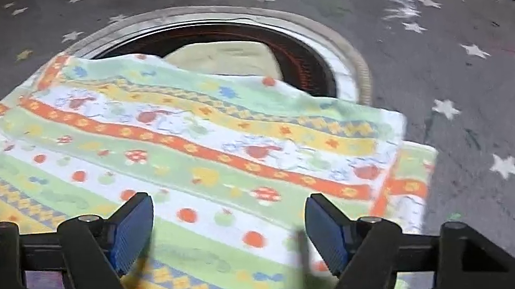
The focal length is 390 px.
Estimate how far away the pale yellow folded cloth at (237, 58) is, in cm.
34.3
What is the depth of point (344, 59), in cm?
32.7
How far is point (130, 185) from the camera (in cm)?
19.9
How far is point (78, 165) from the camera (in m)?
0.21
